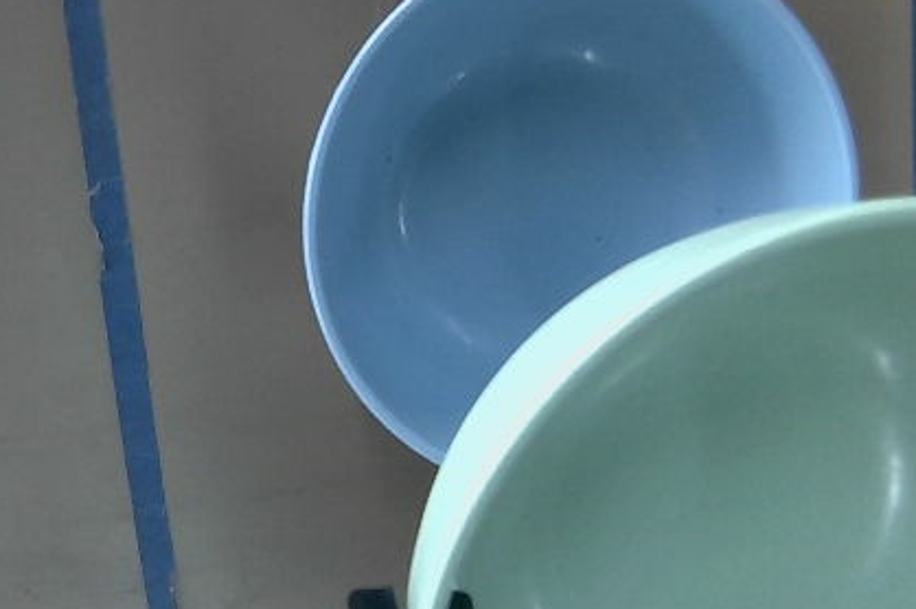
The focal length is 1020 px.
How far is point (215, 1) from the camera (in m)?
0.279
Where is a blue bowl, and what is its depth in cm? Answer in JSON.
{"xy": [590, 95], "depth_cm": 27.7}
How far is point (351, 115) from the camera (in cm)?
23.8
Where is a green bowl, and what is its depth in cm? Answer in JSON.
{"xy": [726, 507], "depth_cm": 17.9}
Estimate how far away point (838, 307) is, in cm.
16.3
